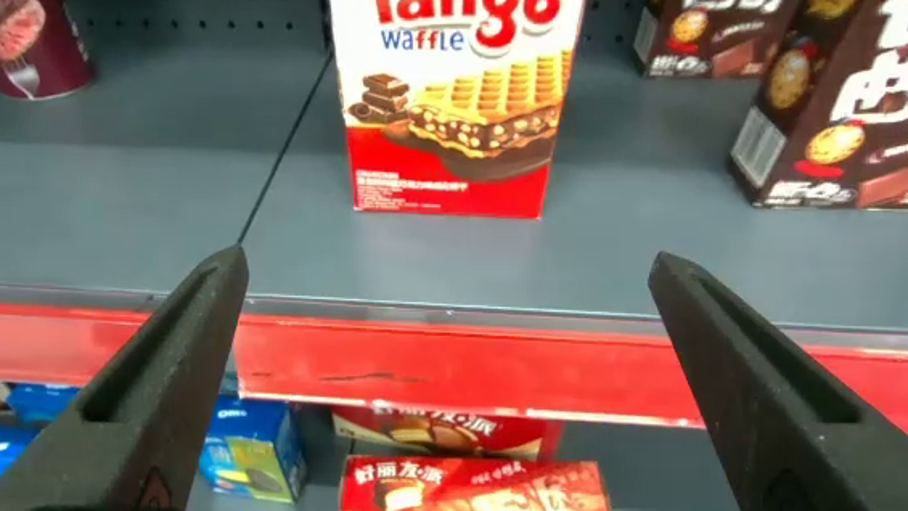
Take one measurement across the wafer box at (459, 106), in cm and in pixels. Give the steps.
Actual span ≈ 9.6 cm
Endpoints: (343, 106), (564, 106)
Span in the image = 564 - 343 = 221 px
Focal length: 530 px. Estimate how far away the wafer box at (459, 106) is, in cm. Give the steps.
Distance from the camera = focal length × actual span / span in the image = 530 × 9.6 / 221 = 23.0 cm
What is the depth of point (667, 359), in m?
0.214
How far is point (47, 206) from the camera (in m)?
0.287
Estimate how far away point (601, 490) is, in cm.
47.3
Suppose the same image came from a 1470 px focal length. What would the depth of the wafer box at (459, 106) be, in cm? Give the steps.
Distance from the camera = focal length × actual span / span in the image = 1470 × 9.6 / 221 = 63.9 cm
